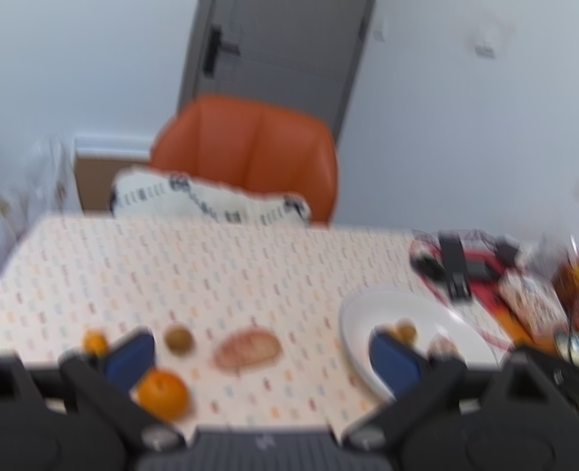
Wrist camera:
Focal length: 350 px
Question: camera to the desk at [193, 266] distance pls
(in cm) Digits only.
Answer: 44

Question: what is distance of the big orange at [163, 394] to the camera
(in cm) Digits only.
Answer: 23

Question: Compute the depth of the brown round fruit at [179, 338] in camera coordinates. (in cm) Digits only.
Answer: 30

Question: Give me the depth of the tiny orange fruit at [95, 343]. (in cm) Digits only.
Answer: 26

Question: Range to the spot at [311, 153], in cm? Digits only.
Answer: 86

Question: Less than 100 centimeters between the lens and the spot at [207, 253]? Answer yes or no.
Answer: yes

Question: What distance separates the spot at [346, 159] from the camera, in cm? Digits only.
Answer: 185

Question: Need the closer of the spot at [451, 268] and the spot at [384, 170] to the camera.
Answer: spot at [451, 268]

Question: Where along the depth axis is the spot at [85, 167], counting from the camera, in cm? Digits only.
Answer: 143

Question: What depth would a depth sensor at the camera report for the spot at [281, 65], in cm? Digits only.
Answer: 162

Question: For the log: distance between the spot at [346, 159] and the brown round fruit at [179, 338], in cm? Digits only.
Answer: 168

